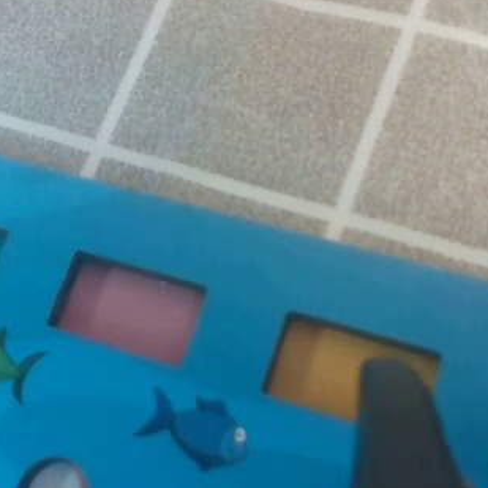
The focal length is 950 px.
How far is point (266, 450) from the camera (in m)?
0.149
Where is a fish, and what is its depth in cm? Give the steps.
Pixel: (209, 435)
Endpoints: (156, 408), (247, 453)
Size in the image = sqrt((247 - 156)**2 + (453 - 408)**2) = 102 px
Real size ~ 1.6 cm
Distance = focal length * real size / size in the image = 950 * 1.6 / 102 = 14.9 cm
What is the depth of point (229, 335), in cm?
15.6
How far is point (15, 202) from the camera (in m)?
0.173
